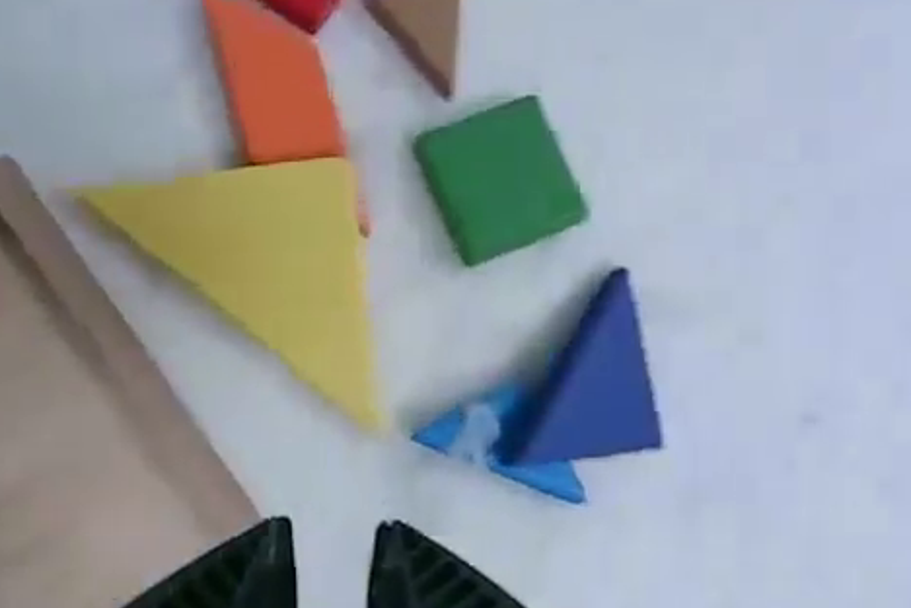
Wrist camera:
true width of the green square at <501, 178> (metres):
0.03
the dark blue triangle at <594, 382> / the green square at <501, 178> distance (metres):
0.06
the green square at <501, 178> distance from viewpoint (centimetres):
22
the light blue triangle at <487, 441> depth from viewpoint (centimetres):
22
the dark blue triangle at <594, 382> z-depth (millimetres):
219
